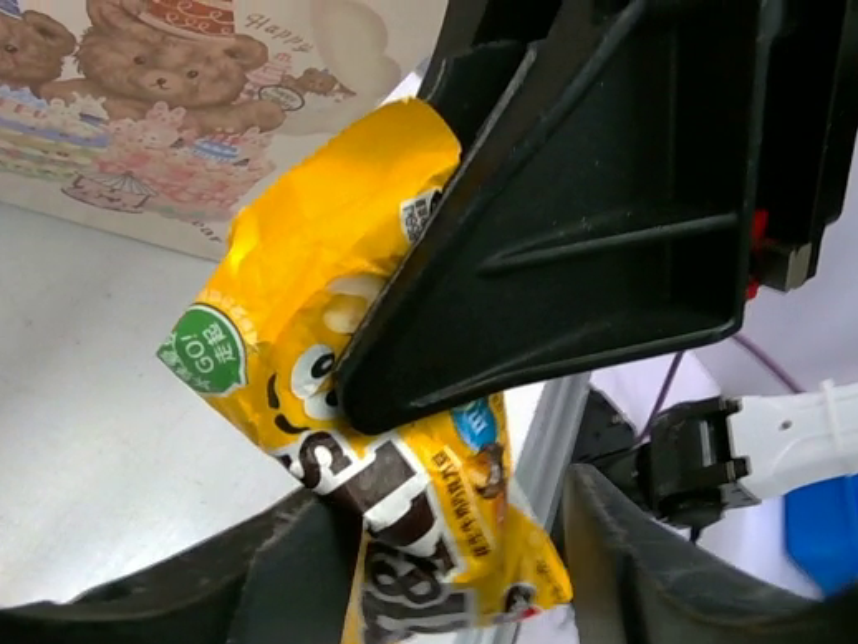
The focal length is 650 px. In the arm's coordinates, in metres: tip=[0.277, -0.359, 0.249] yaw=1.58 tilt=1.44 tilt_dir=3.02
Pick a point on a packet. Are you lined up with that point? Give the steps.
Packet: at (451, 562)
Spot straight below the gripper: (124, 611)
Offset right in the image ≈ -0.007 m (measured parallel to the ground, though from here the point appears right of the landing spot)
Offset up in the image ≈ -0.022 m (measured parallel to the ground, though from here the point appears above the landing spot)
Image right, in the arm's axes = (cos(yaw), sin(yaw)) = (cos(1.58), sin(1.58)) = (-0.009, 1.000)
Image up, in the arm's axes = (-sin(yaw), cos(yaw)) = (-1.000, -0.009)
Move = offset right * image right + offset up * image up = -0.007 * (-0.009, 1.000) + (-0.022) * (-1.000, -0.009) = (0.022, -0.007) m
Target = tip + move = (0.277, -0.359) + (0.022, -0.007) = (0.299, -0.366) m
Distance to move = sqrt(0.022^2 + (-0.007)^2) = 0.023 m
Lined up (within 0.02 m)? 0.023 >= 0.02, so no
